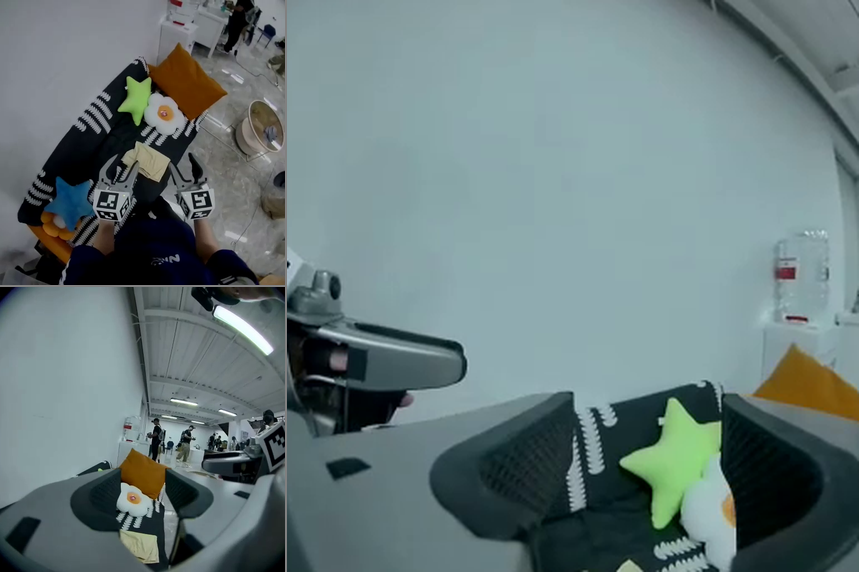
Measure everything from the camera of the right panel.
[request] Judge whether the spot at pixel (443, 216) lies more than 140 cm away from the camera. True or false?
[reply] False
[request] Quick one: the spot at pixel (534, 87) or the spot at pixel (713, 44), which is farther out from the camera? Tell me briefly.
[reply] The spot at pixel (713, 44) lies farther out.
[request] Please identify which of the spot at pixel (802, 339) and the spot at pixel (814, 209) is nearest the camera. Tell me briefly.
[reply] Should be the spot at pixel (802, 339).
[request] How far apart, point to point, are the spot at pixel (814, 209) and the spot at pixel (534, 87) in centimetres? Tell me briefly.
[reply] Roughly 186.0 cm in a straight line.
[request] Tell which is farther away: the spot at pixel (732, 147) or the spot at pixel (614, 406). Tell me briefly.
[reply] I think the spot at pixel (732, 147).
